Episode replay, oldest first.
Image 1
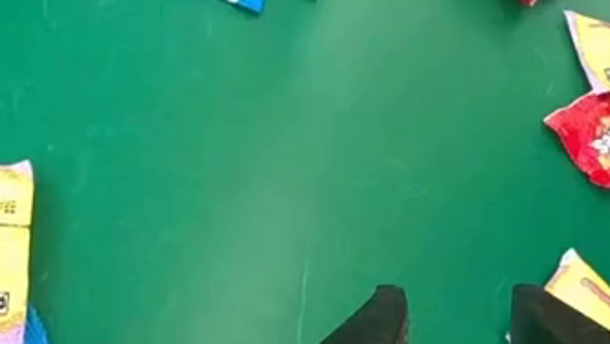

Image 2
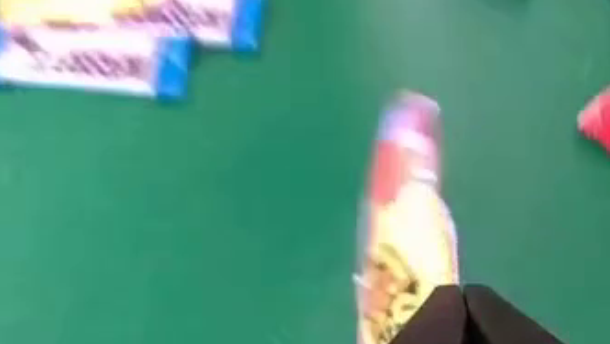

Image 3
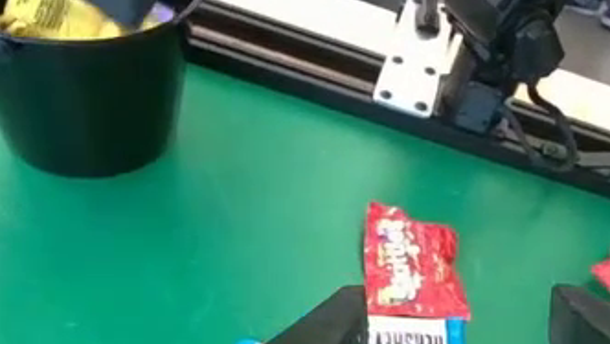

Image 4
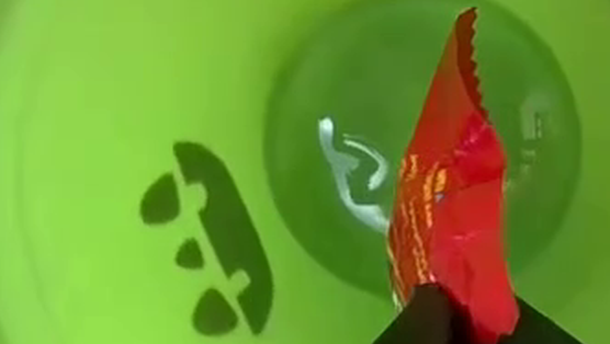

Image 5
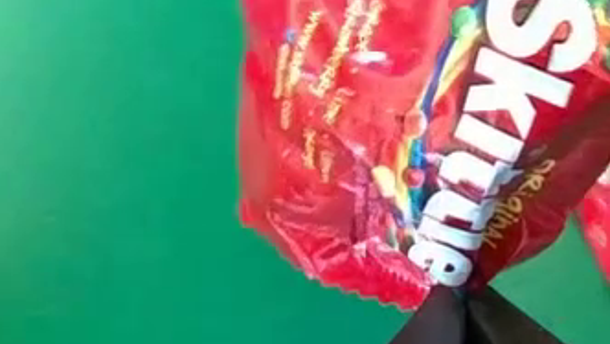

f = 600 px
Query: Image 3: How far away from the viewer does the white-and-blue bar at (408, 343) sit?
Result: 346 mm
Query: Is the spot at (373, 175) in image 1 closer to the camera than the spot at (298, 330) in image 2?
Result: no
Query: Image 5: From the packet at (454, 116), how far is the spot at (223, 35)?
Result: 158 mm
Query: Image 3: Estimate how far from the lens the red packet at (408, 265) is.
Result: 381 mm
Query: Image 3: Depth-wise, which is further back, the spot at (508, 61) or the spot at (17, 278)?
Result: the spot at (508, 61)
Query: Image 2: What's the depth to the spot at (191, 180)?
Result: 274 mm
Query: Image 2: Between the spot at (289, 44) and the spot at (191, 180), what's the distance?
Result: 84 mm
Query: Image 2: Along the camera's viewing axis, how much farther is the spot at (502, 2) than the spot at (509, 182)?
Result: 46 mm
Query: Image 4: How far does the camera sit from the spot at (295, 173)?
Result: 190 mm
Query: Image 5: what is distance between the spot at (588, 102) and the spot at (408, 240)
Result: 36 mm
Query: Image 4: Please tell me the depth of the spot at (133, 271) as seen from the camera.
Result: 149 mm
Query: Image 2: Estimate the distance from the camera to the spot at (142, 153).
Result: 282 mm
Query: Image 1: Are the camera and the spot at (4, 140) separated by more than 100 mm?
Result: yes
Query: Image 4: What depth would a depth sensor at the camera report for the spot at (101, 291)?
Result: 141 mm
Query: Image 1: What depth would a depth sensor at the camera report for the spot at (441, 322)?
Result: 283 mm
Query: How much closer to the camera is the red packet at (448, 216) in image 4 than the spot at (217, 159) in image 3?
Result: 347 mm
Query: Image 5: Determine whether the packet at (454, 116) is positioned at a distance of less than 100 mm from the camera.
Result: yes
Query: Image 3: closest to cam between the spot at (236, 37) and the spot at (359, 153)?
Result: the spot at (359, 153)
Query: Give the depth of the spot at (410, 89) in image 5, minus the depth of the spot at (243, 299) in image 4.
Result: -84 mm
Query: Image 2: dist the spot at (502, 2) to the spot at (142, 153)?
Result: 193 mm
